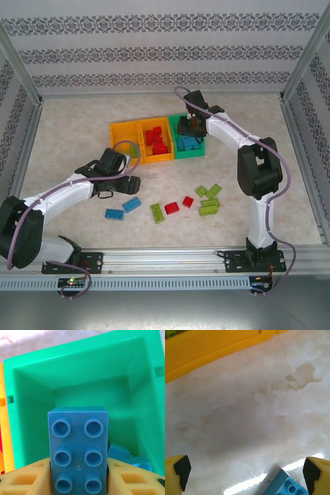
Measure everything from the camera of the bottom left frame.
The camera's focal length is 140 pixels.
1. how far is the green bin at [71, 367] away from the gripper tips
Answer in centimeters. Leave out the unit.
8.2
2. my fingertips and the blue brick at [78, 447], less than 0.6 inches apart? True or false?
False.
